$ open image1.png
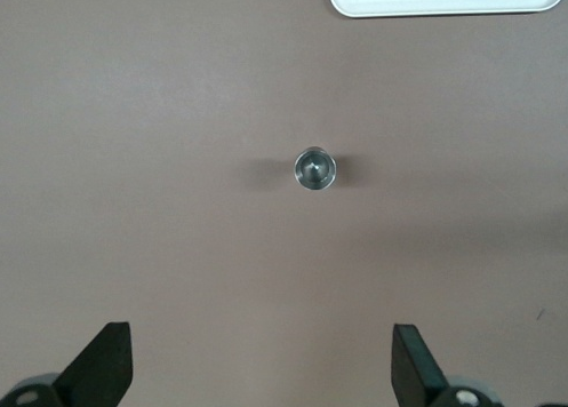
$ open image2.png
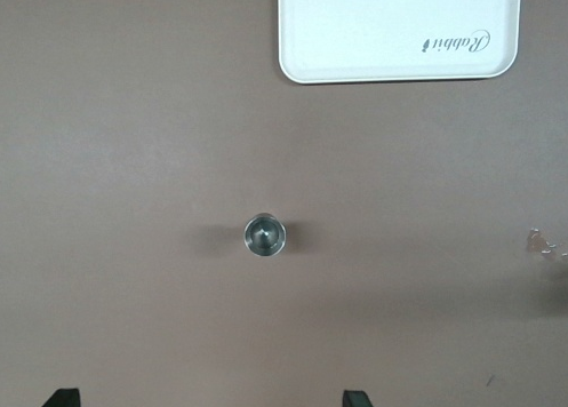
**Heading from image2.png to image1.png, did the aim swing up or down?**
Down.

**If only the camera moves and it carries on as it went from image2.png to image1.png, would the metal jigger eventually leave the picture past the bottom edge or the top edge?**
The top edge.

